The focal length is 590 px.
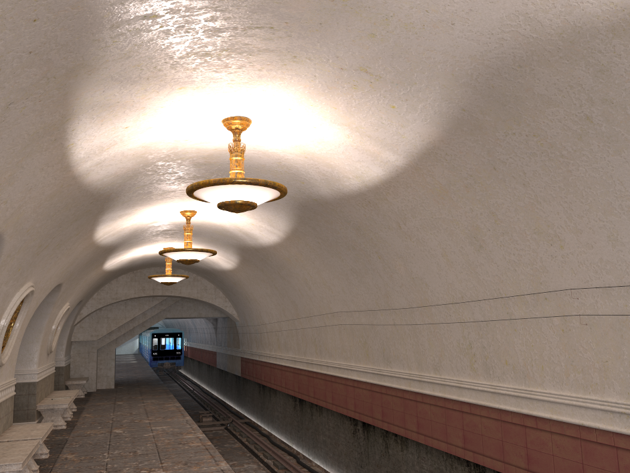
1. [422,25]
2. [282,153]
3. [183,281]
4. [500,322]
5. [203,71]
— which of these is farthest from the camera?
[183,281]

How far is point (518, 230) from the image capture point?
18.1 ft

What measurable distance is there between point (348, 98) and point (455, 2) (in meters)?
1.70

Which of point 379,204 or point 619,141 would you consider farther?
point 379,204

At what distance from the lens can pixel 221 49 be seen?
4.42 metres

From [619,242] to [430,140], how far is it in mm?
1809

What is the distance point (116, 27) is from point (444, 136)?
2898 millimetres

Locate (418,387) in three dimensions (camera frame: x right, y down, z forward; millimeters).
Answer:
(1433, 2098, 8259)

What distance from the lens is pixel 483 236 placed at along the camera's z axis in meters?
6.01

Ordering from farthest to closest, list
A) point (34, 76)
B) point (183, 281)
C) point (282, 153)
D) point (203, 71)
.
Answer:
point (183, 281) > point (282, 153) > point (203, 71) > point (34, 76)

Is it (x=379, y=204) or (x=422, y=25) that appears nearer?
(x=422, y=25)

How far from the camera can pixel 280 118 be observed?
19.7 ft

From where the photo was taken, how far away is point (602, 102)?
12.8 feet

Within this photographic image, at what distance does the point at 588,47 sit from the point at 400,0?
1.20m

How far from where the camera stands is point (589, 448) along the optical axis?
5.23m

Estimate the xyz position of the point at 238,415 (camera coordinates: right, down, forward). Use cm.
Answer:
(-257, 604, 2008)

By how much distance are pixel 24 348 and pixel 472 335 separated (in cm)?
945

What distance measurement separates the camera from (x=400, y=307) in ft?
27.8

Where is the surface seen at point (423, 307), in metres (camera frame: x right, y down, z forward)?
(1.43, 0.93, 7.84)

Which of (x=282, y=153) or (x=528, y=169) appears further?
(x=282, y=153)

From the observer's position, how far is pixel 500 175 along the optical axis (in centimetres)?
520

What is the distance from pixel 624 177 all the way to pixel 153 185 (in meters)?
6.00

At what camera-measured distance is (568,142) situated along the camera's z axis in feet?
14.4
